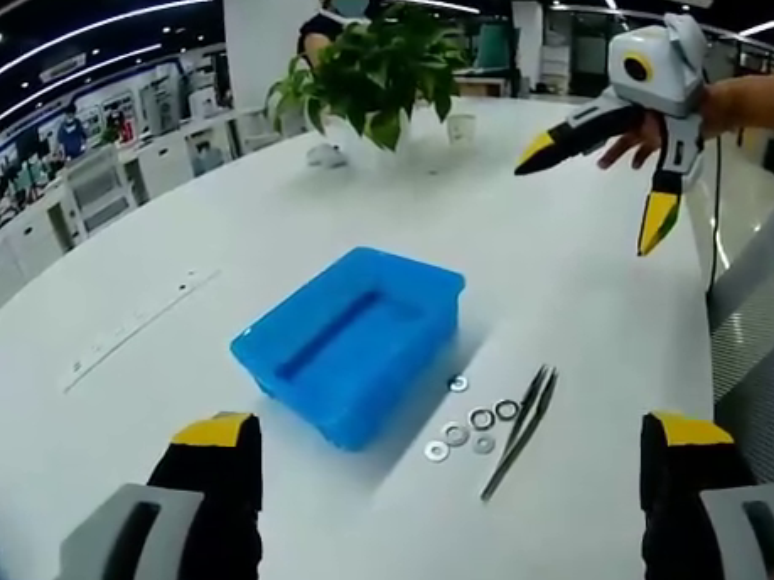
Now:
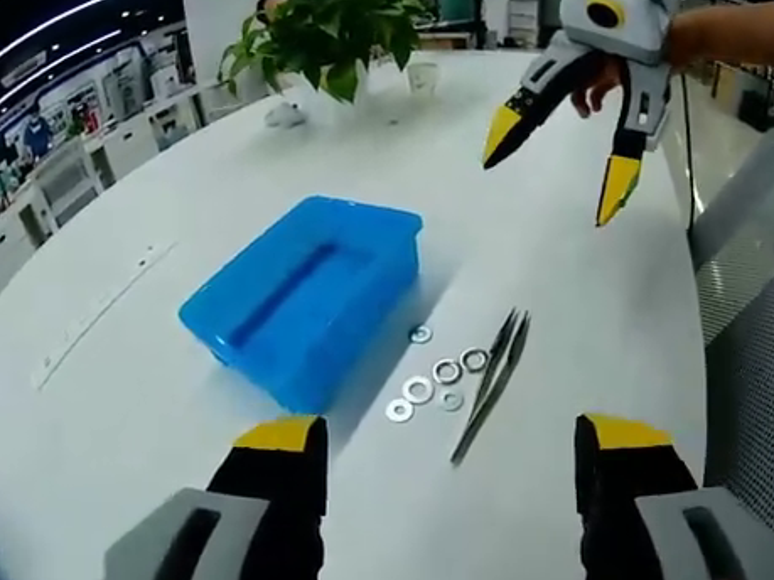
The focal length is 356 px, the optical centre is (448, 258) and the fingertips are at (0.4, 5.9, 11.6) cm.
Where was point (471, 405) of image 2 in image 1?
[502, 449]
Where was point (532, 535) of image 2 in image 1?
[557, 566]
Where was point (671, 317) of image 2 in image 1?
[687, 375]
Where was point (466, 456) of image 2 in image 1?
[495, 493]
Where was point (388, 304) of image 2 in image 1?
[429, 355]
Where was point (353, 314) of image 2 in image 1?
[398, 362]
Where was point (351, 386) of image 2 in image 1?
[392, 427]
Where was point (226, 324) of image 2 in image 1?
[275, 359]
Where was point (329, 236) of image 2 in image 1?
[374, 285]
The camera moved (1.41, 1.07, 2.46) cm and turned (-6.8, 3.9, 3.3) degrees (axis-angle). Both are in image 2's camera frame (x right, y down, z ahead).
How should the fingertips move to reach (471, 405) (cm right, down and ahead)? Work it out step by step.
Match in image 1: (502, 449)
Lens distortion: too large to triangulate
Estimated depth ≈ 20.4 cm
Right of the camera ≈ 1.4 cm
Down from the camera ≈ 9.0 cm
From the fingertips = (right, down, depth) - fingertips = (1.4, 9.0, 20.4) - (0.4, 5.9, 11.6) = (1.0, 3.1, 8.8) cm
Between the fingers? no
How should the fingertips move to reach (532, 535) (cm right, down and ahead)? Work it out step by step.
Match in image 1: (557, 566)
Lens distortion: too large to triangulate
Estimated depth ≈ 13.8 cm
Right of the camera ≈ 4.3 cm
Down from the camera ≈ 14.2 cm
From the fingertips = (right, down, depth) - fingertips = (4.3, 14.2, 13.8) - (0.4, 5.9, 11.6) = (3.9, 8.3, 2.2) cm
Between the fingers? no
